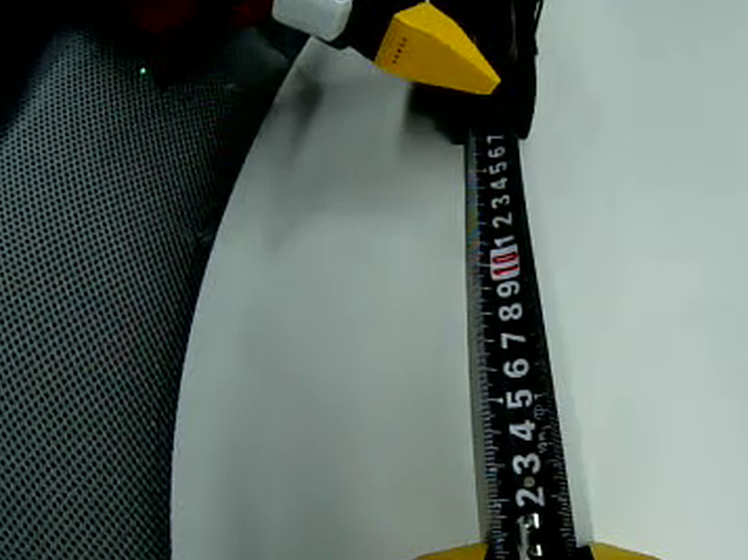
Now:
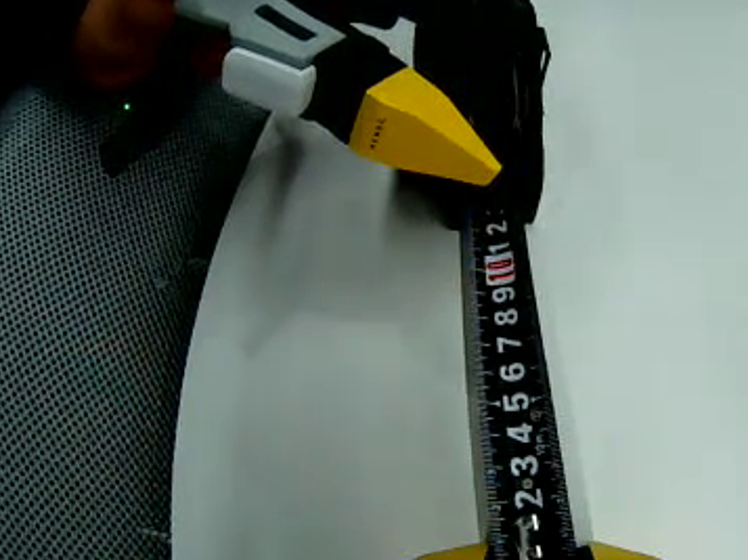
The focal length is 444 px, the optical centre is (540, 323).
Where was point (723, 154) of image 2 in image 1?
[703, 96]
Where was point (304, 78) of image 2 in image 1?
[343, 6]
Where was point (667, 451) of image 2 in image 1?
[648, 327]
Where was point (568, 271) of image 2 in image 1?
[561, 180]
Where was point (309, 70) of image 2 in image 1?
[347, 0]
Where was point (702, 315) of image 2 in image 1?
[681, 218]
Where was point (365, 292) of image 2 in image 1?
[380, 199]
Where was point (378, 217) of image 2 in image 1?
[393, 141]
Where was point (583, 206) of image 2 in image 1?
[575, 132]
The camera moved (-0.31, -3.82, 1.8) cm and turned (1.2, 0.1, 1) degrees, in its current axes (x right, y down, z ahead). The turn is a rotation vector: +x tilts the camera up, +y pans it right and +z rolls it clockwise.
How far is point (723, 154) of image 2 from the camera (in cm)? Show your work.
In image 1: (703, 96)
Lens distortion: too large to triangulate
Estimated depth ~ 19.4 cm
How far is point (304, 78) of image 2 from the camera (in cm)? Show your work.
In image 1: (343, 6)
Lens distortion: too large to triangulate
Estimated depth ~ 10.9 cm
